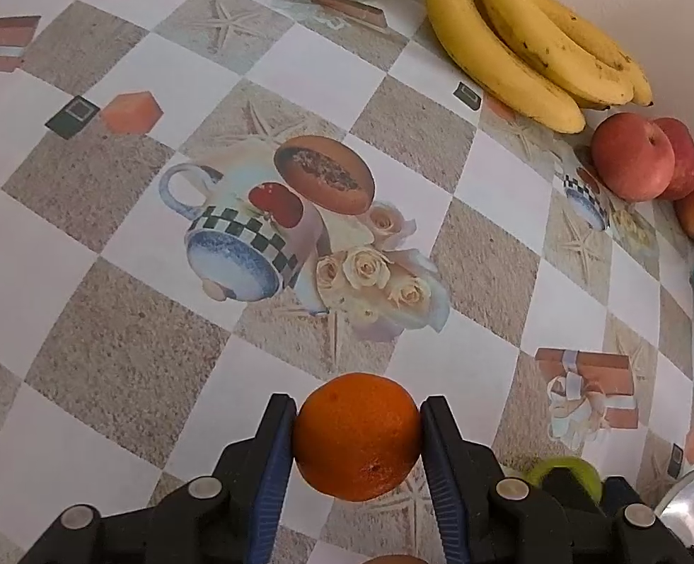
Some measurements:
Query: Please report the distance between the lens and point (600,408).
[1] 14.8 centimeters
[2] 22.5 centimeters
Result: 2
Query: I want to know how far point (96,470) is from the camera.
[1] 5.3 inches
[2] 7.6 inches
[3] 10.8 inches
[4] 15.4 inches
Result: 1
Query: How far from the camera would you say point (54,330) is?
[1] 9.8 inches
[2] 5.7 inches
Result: 2
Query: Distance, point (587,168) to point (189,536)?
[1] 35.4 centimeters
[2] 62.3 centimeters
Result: 1
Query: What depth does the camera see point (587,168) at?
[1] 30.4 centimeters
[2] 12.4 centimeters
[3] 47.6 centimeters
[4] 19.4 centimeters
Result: 1
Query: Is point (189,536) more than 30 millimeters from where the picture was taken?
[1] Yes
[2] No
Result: 1
